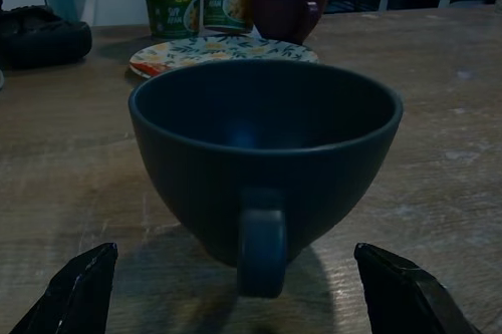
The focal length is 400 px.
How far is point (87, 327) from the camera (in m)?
0.085
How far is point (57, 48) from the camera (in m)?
0.437
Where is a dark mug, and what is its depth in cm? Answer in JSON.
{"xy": [260, 171], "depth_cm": 11.1}
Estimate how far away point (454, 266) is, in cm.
17.1
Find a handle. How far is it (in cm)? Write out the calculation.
Location: (262, 226)
Edges: (259, 296), (265, 209)
Apparent size = √((265 - 259)² + (296 - 209)²) = 87 px
True size ≈ 2.3 cm
Depth = focal length × true size / apparent size = 400 × 2.3 / 87 = 10.6 cm
